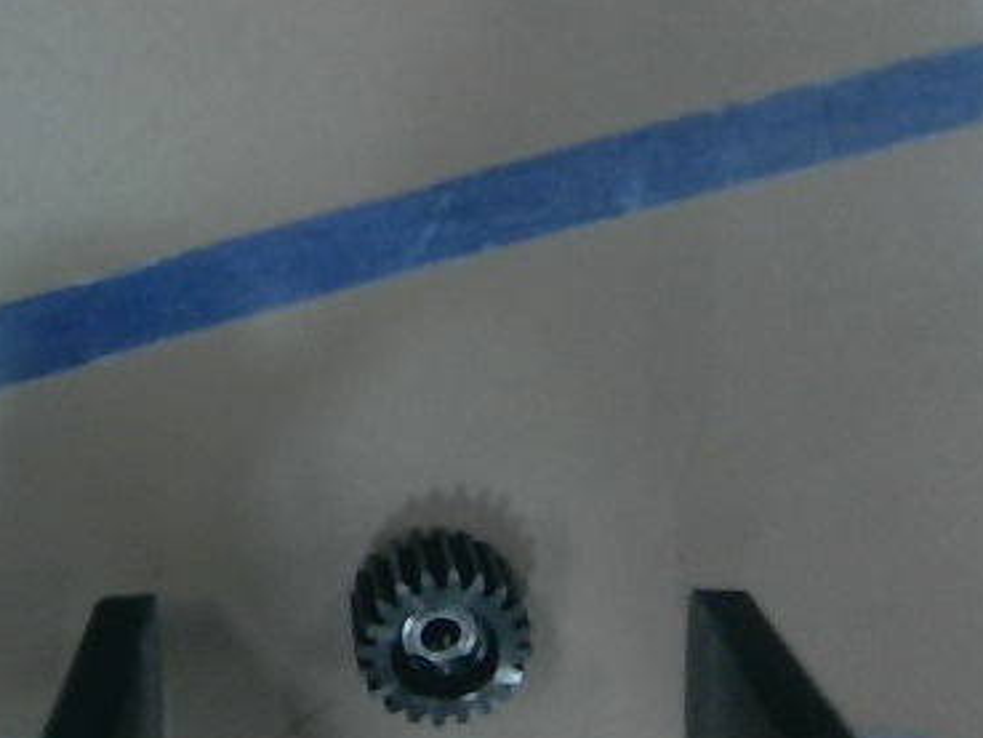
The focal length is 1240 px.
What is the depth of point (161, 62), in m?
0.142
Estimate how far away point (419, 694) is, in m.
0.155
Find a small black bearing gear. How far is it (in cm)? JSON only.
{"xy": [438, 614], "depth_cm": 15.4}
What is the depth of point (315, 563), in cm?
15.9
